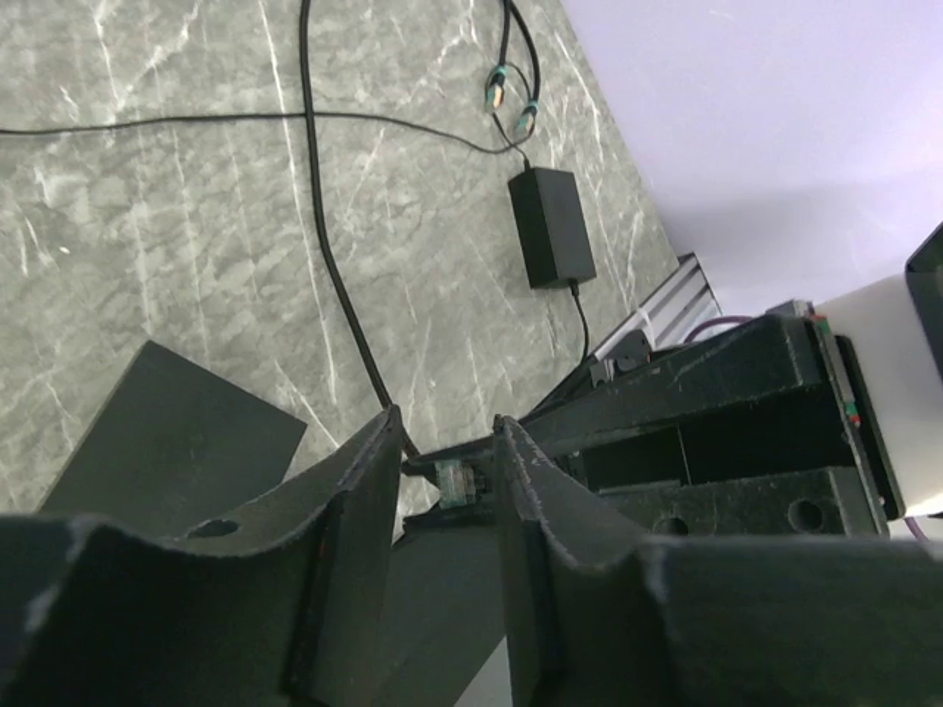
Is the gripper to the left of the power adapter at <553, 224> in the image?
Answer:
Yes.
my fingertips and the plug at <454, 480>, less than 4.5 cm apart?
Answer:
Yes.
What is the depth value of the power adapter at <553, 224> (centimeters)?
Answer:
51.2 cm.
